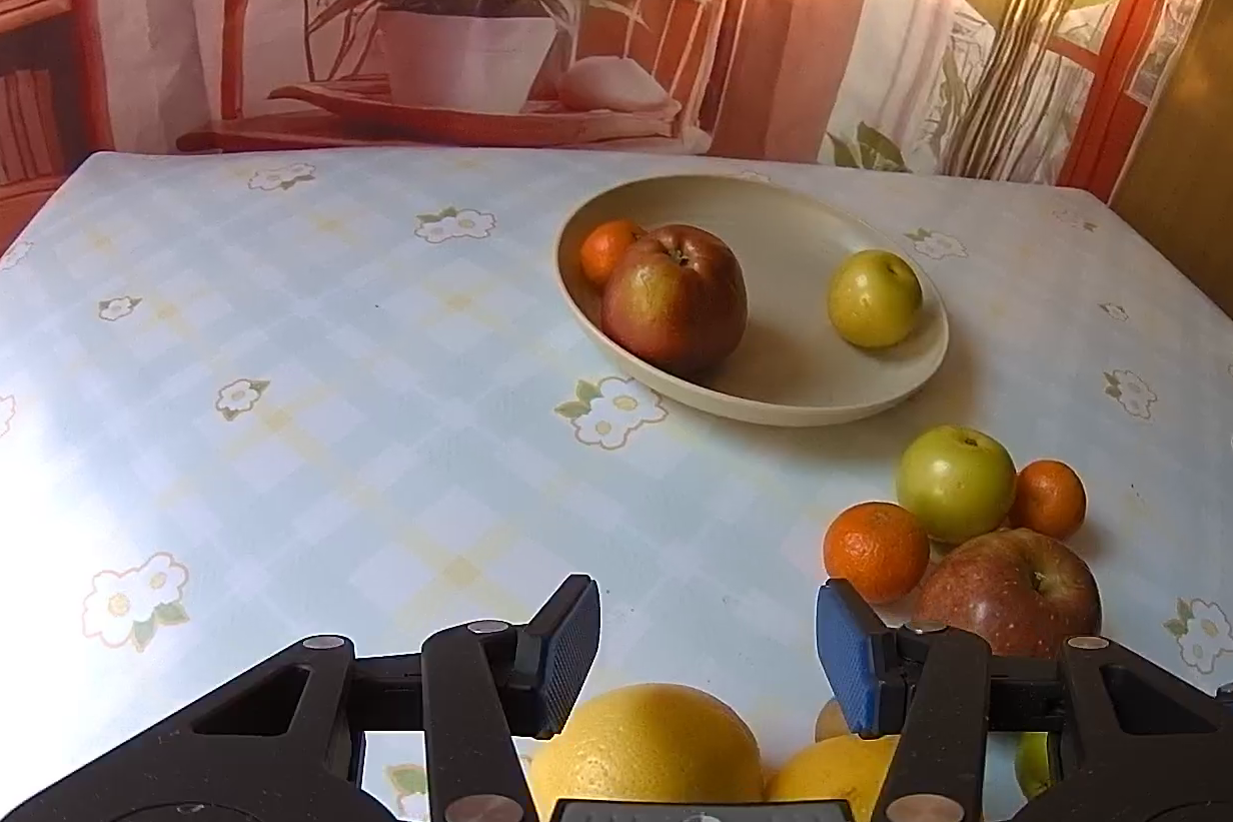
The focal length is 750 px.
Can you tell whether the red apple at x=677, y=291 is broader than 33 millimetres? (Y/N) Y.
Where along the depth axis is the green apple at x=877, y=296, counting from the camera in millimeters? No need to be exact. 340 millimetres.
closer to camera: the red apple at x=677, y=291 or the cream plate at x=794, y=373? That would be the red apple.
